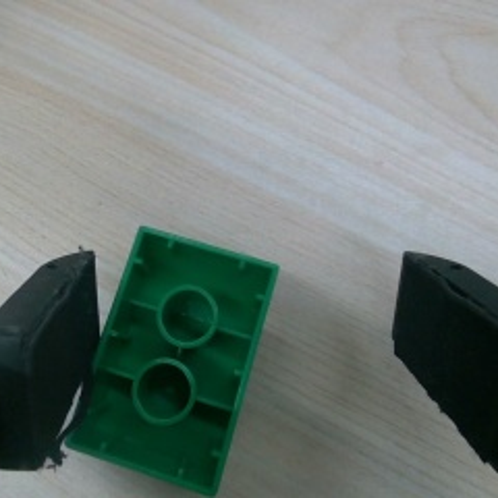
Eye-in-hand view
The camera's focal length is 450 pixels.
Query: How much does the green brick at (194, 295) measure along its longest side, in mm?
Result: 42 mm
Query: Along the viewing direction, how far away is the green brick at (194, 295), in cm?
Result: 8.3 cm
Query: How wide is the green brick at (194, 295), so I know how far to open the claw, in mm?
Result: 27 mm
